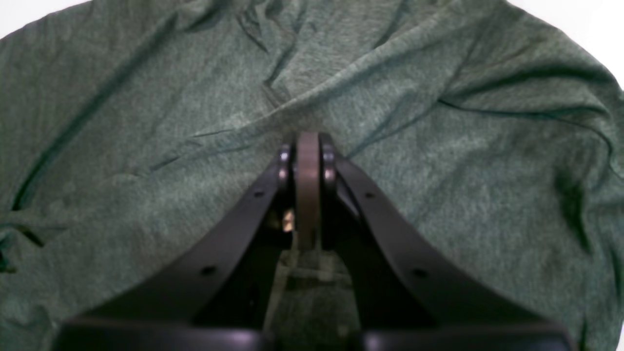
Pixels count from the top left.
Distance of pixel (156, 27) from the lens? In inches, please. From the viewpoint of this photo, pixel (156, 27) is 6.7 inches away.
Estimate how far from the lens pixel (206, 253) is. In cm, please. Pixel (206, 253) is at a depth of 6.2 centimetres.
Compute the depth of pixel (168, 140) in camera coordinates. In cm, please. Pixel (168, 140) is at a depth of 16.9 centimetres.
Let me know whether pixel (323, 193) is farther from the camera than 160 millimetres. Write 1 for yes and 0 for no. 0
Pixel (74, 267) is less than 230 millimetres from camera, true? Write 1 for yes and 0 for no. 1
